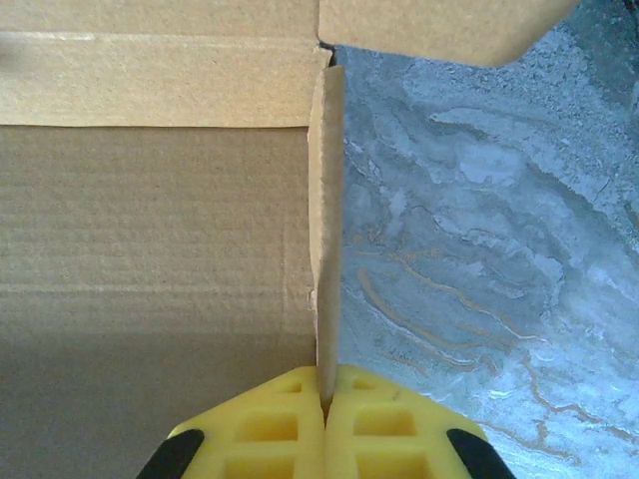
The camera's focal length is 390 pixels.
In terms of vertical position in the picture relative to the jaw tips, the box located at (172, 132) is further up.
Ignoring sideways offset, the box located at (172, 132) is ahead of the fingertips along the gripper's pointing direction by 0.055 meters.
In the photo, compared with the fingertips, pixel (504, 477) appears lower.
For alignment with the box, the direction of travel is left.
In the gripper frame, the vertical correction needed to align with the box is 0.051 meters up.
